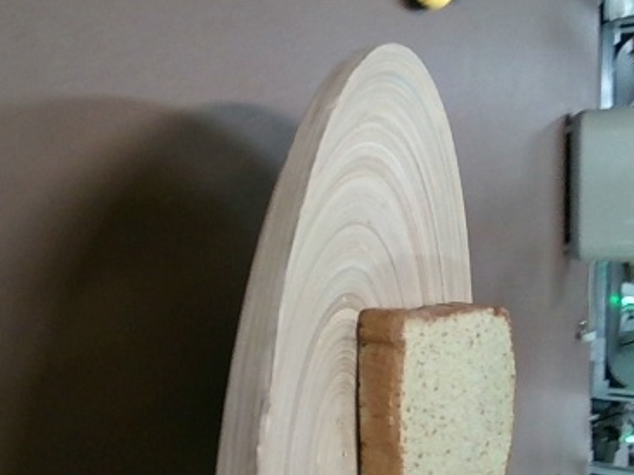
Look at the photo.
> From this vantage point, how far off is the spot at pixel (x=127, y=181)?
Roughly 195 mm
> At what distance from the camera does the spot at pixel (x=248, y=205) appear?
Roughly 256 mm
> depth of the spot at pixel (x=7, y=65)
Roughly 158 mm
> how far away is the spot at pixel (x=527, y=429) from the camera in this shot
Roughly 851 mm
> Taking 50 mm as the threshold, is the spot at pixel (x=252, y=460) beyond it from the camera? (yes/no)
Yes
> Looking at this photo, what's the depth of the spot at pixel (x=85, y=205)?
Roughly 180 mm
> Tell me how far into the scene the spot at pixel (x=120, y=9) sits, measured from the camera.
Roughly 193 mm
